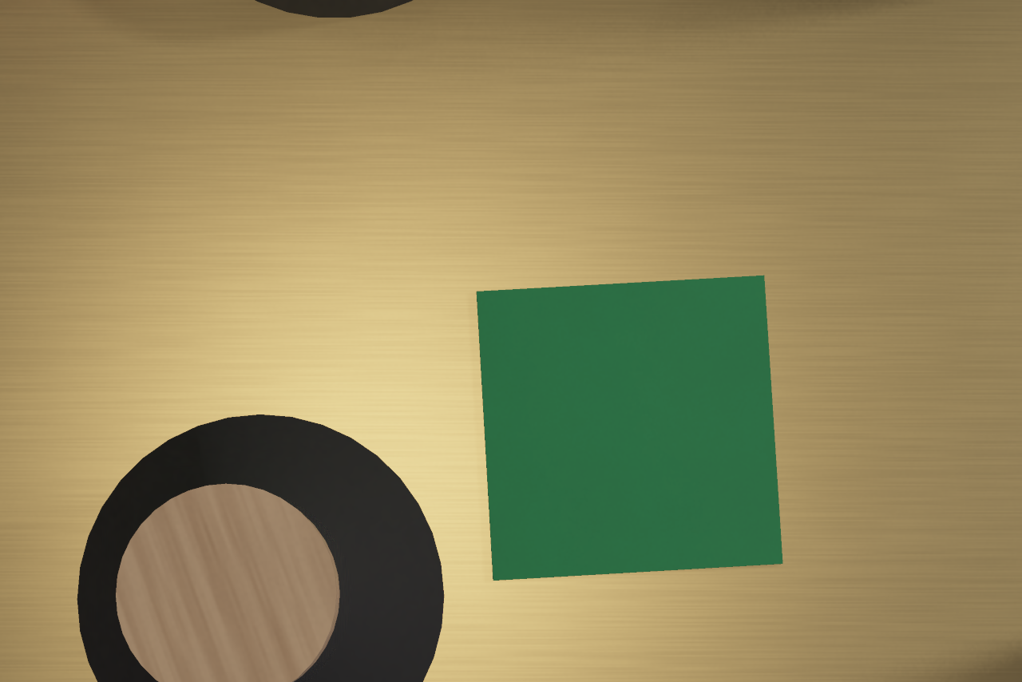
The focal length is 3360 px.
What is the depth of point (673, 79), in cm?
69.8
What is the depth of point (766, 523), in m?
0.69
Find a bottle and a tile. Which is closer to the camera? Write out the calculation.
Bottle: at (260, 563), depth: about 45.8 cm
Tile: at (628, 427), depth: about 69.0 cm
Comparison: 45.8 < 69.0
Closer to the camera: bottle
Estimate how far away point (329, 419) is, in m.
0.69
